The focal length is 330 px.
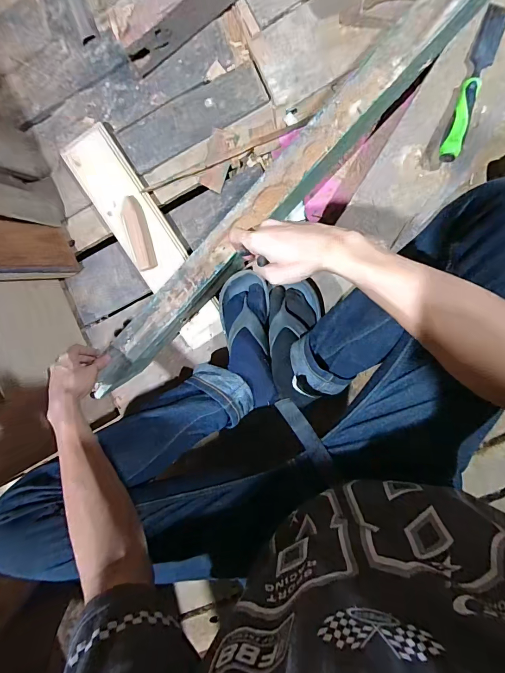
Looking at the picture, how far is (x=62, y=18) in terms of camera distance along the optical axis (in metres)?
0.69

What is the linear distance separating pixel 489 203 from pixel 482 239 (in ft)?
0.12

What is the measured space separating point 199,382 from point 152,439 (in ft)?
0.40

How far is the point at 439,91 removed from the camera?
0.56 meters

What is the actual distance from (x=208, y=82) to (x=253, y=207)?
34.5cm

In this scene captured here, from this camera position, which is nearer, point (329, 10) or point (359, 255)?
point (359, 255)

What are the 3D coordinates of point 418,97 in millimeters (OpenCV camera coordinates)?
(286, -413, 573)

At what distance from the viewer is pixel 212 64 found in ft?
2.20

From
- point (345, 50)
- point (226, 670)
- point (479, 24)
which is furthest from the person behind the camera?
point (345, 50)

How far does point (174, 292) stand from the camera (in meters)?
0.59

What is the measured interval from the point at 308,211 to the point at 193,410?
18.06 inches

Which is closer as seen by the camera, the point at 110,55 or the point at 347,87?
the point at 347,87

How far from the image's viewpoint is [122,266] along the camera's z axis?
0.73 meters

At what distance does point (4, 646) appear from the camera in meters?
0.39

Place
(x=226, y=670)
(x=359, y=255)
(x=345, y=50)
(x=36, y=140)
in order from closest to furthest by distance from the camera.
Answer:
(x=226, y=670) → (x=359, y=255) → (x=345, y=50) → (x=36, y=140)

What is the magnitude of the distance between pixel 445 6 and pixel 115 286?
0.73 meters

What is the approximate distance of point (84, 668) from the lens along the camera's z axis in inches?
10.09

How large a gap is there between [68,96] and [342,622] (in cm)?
97.5

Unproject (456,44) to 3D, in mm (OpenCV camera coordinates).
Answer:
(344, -493, 560)

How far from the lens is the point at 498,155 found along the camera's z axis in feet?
2.11

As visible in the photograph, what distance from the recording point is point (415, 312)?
0.32 metres

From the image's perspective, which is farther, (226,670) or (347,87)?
(347,87)

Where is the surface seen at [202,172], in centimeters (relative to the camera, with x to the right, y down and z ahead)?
(-10.4, -33.9, 68.5)
